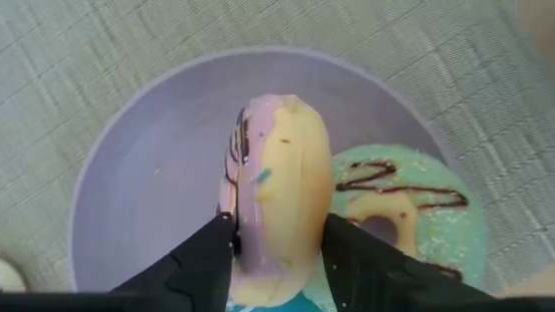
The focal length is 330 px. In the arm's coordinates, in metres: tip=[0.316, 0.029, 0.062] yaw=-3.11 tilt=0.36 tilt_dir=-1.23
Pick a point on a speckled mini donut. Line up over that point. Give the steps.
Speckled mini donut: pixel (397, 185)
Going straight down, the gripper lands at: (280, 236)
Gap right in the image ≈ 0.049 m
Gap up in the image ≈ 0.016 m
Image right, in the arm's axes = (cos(yaw), sin(yaw)) = (cos(-3.11), sin(-3.11)) = (-1.000, -0.032)
Image up, in the arm's axes = (-sin(yaw), cos(yaw)) = (0.032, -1.000)
Move = gap right * image right + gap up * image up = 0.049 * (-1.000, -0.032) + 0.016 * (0.032, -1.000) = (-0.048, -0.018) m
New position = tip + move = (0.316, 0.029) + (-0.048, -0.018) = (0.268, 0.011) m
Length of the move = sqrt((-0.048)^2 + (-0.018)^2) = 0.051 m
Lined up before moving (within 0.02 m)? 0.051 >= 0.02, so no
